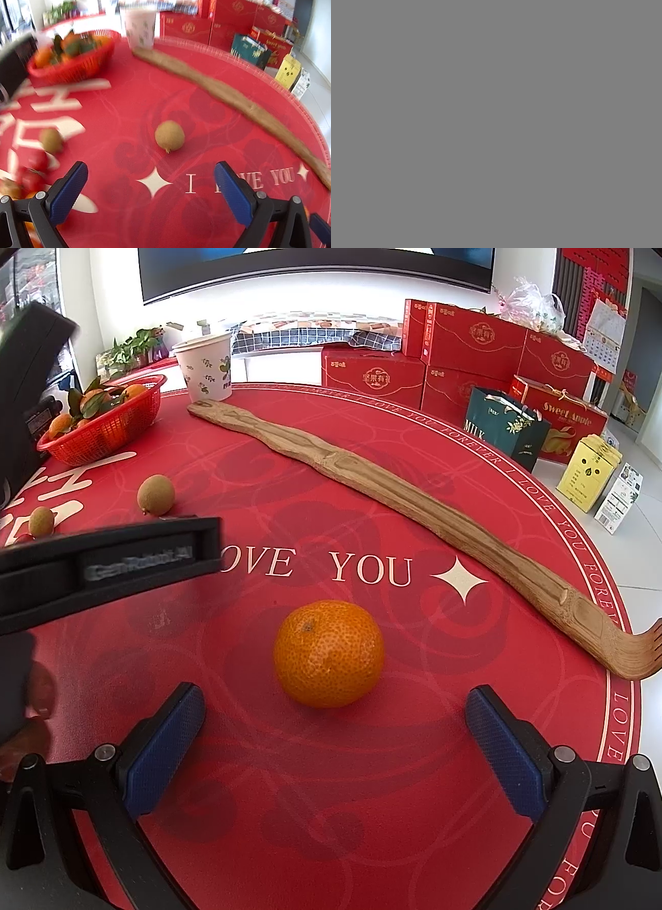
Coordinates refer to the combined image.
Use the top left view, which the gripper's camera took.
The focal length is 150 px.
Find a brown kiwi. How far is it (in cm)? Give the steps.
Pixel: (169, 135)
Endpoints: (163, 121), (175, 150)
Size in pixels = sqrt((175 - 163)^2 + (150 - 121)^2) = 31 px
Real size: about 2.8 cm
Distance = focal length * real size / size in pixels = 150 * 2.8 / 31 = 13.5 cm
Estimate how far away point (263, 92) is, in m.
0.19
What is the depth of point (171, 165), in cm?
13.2
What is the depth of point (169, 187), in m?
0.12
